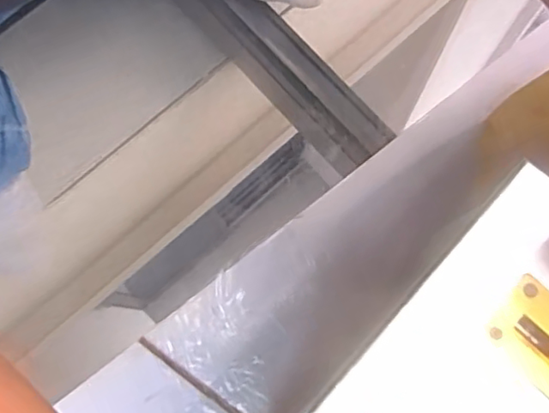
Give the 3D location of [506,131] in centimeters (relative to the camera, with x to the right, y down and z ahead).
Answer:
(18.7, -6.0, 46.8)

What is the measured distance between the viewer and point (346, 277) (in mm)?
635

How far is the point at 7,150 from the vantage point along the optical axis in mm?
610

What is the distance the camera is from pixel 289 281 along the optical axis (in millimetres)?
639

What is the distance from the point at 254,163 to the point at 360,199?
1.973ft

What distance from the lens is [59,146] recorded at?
83.9 centimetres

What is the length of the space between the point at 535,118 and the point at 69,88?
64.9cm

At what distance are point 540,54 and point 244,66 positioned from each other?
0.363 metres

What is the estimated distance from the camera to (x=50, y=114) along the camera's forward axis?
853 mm

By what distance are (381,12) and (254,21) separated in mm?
530

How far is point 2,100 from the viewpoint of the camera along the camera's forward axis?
0.632 m

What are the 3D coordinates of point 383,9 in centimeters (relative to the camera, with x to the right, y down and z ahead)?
(21.7, -38.6, 115.2)

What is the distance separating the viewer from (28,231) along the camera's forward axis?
2.115ft

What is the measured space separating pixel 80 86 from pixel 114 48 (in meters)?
0.073

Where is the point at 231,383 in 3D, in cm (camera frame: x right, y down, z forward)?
(-4.2, 17.9, 62.4)

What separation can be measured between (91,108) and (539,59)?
0.592m

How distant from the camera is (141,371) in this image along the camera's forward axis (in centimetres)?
62.7

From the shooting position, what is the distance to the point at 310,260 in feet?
2.113
